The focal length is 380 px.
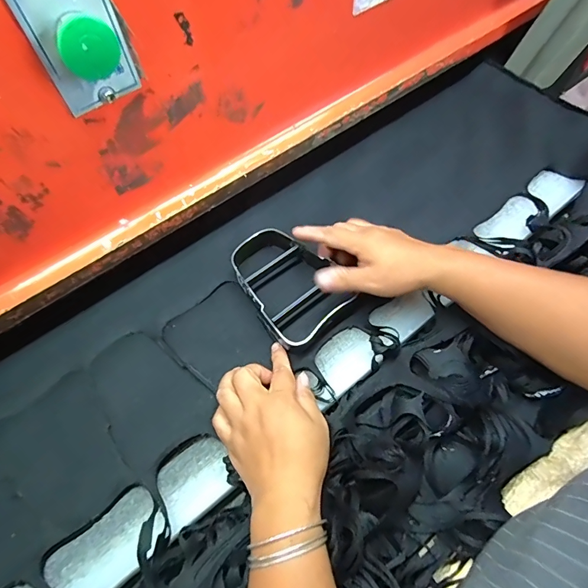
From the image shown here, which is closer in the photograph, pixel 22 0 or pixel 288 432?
pixel 22 0

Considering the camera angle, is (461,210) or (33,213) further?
(461,210)

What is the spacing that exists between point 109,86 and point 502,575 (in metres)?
0.432

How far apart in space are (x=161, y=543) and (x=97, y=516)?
0.206 ft

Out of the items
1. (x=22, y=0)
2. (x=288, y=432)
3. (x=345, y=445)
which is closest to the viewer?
(x=22, y=0)

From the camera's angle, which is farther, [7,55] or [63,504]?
[63,504]

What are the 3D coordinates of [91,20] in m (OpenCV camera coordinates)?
(-0.132, -0.179, 0.252)

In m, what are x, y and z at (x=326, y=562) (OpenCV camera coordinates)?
(0.025, 0.202, 0.289)

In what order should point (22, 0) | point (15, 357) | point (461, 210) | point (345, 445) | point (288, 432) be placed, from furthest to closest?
point (461, 210)
point (15, 357)
point (345, 445)
point (288, 432)
point (22, 0)

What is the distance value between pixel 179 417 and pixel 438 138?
0.524 m

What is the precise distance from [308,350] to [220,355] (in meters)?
0.095

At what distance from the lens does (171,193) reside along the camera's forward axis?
42.6 cm

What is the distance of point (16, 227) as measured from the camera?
1.114 feet

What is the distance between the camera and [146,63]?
312mm

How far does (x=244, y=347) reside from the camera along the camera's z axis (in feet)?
1.378

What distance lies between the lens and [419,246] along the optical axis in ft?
1.273

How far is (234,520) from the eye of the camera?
34.6 centimetres

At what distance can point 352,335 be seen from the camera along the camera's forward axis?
432mm

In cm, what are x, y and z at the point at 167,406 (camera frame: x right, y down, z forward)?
(-12.8, 11.3, 38.9)

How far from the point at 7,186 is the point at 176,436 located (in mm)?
261

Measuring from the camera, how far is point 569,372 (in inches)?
13.62

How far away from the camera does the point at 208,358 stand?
41.4 centimetres

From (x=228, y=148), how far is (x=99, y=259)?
183mm
